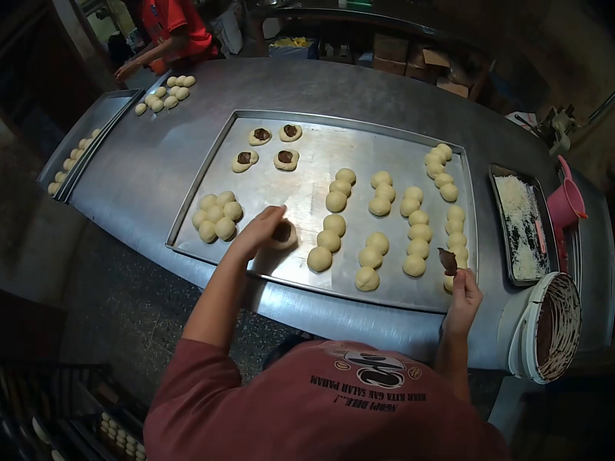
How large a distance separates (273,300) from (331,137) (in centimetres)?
43.0

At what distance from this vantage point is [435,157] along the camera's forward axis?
530 mm

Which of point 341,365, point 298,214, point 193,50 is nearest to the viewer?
point 341,365

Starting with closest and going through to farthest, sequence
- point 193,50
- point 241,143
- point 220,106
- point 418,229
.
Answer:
1. point 418,229
2. point 241,143
3. point 220,106
4. point 193,50

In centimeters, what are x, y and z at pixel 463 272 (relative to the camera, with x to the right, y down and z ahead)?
(22.0, 6.1, 27.8)

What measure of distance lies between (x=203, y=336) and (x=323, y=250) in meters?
0.27

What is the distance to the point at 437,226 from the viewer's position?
0.47 m

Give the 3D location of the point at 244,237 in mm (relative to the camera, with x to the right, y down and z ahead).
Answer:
(-104, 11, 384)

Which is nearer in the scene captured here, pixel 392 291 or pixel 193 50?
pixel 392 291

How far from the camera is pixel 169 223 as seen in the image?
1.786 ft

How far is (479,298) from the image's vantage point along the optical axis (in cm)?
26.8

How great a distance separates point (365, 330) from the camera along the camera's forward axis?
0.42 metres

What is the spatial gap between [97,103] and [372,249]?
1.72m

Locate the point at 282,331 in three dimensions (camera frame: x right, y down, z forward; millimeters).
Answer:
(-142, 584, 1271)

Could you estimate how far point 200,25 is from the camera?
753 mm

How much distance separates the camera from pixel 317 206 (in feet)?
1.69

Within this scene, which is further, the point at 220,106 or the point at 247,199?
the point at 220,106

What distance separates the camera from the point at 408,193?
491 millimetres

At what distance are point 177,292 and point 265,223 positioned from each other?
1373mm

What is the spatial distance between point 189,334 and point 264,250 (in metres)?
0.23

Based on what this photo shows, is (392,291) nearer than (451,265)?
No

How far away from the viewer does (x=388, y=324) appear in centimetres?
41.7

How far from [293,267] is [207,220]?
0.21 meters
